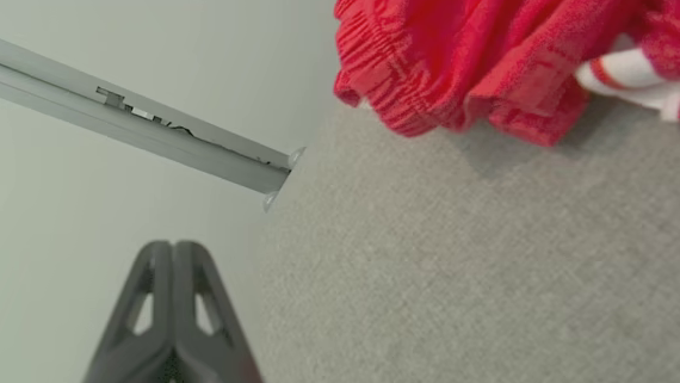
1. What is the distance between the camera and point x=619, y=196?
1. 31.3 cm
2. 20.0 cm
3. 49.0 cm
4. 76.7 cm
2
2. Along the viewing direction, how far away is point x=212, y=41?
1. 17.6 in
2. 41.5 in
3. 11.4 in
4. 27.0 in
4
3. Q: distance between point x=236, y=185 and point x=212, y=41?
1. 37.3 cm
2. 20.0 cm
2
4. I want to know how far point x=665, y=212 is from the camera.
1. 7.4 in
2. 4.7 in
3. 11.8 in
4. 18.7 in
1
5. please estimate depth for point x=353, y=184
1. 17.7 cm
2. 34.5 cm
2
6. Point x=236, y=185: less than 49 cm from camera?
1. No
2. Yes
1
